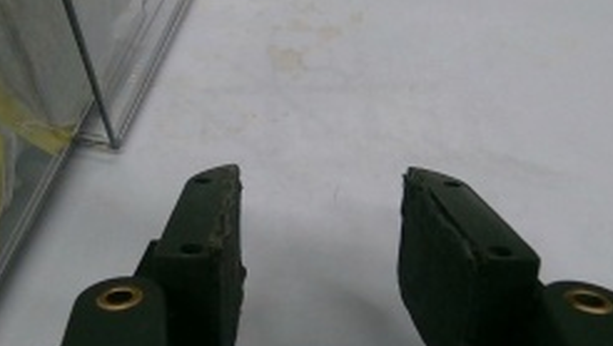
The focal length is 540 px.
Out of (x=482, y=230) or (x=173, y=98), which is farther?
(x=173, y=98)

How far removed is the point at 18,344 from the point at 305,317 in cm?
6.1

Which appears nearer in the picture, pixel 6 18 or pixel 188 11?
pixel 6 18

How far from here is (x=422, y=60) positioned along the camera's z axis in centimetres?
17.0

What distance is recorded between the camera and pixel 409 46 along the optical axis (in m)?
0.17

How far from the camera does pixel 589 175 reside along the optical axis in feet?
0.48

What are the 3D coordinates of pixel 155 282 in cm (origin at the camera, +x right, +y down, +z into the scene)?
(-2.0, 1.5, 7.1)

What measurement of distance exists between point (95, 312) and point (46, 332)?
5.8 cm

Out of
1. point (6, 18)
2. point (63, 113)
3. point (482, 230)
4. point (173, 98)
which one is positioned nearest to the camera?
point (482, 230)

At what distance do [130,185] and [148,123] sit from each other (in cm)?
2.1

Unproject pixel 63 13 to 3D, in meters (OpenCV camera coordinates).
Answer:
(-0.052, -0.034, 0.115)

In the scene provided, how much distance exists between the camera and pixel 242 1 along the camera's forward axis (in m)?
0.18

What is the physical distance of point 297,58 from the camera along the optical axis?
0.546 ft

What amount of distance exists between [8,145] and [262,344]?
2.66 inches

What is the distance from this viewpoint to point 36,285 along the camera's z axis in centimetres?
11.7

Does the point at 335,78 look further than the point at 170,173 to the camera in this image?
Yes

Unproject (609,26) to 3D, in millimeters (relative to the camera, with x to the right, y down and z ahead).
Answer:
(100, -49, 186)

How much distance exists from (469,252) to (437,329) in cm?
1.6

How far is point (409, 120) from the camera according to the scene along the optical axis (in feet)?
0.51

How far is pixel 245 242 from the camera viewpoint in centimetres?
12.7

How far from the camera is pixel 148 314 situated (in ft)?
0.21

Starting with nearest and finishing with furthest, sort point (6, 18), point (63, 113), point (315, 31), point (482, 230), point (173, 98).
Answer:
point (482, 230) < point (6, 18) < point (63, 113) < point (173, 98) < point (315, 31)
